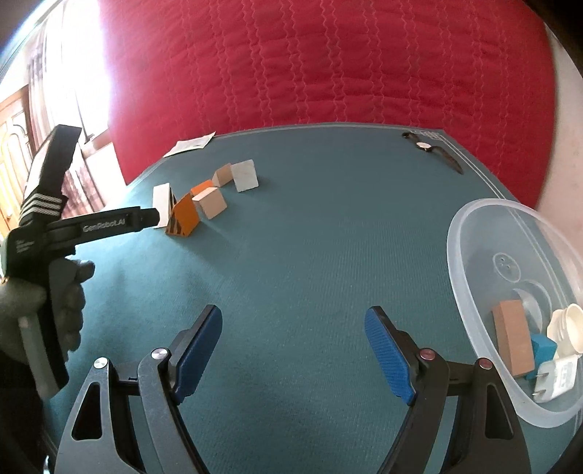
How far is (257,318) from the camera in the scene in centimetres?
15.2

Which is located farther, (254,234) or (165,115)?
(165,115)

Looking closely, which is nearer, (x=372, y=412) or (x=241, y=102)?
(x=372, y=412)

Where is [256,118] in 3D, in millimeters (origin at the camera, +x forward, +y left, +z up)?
(549, 95, 357)

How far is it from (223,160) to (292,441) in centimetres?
43.2

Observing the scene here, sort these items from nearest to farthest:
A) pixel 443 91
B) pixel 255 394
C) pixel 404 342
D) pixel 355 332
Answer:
pixel 404 342 < pixel 255 394 < pixel 355 332 < pixel 443 91

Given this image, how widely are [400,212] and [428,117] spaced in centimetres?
44.3

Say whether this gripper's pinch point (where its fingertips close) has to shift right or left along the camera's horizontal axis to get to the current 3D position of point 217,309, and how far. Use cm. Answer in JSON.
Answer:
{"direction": "left", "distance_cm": 3.9}

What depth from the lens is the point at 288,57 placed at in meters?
0.422

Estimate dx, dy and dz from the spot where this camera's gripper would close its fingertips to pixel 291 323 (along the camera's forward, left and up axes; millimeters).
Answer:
(17, 1, -15)

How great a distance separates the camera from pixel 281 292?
16.6 cm

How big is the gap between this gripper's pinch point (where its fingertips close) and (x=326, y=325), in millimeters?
29

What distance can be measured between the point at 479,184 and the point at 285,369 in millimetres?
359

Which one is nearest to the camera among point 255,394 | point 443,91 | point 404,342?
point 404,342

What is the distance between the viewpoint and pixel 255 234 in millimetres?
219

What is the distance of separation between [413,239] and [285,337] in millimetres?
142

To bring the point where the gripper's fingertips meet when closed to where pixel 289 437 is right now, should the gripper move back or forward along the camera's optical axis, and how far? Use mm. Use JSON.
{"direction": "back", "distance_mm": 38}

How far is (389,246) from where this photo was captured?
18.4cm

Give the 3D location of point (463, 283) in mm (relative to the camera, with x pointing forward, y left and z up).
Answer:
(106, -104, -22)

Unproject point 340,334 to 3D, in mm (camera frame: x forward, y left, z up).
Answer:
(135, -32, -56)

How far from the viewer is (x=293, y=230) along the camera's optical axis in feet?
0.711

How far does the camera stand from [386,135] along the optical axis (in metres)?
0.407

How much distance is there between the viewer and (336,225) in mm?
214

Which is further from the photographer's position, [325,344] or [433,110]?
[433,110]

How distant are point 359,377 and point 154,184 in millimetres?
469

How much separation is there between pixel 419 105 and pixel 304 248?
532 millimetres

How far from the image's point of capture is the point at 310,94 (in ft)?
1.583
